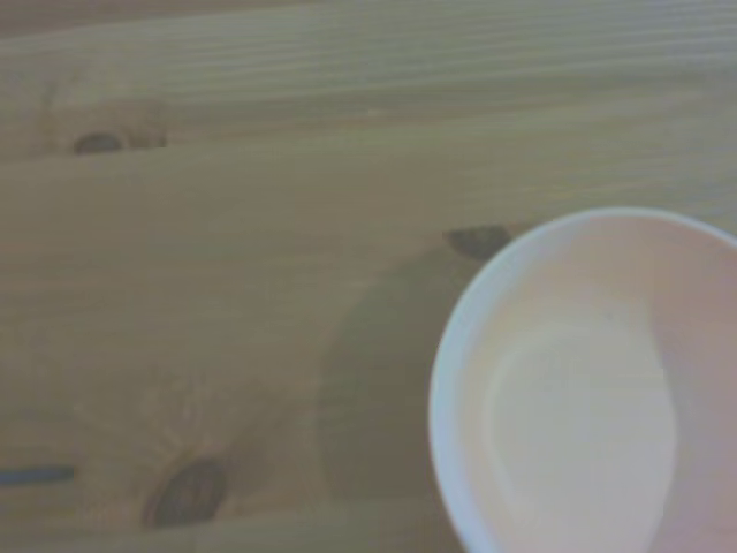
The additional distance from the camera to the spot at pixel x=169, y=35, beyond the bowl @ x=589, y=392, is 4.5 cm.
The straight-line distance between the spot at pixel x=169, y=35 and the bowl @ x=589, y=392 is 22.0 cm.
The spot at pixel x=111, y=180 is at a depth of 28.1 cm.
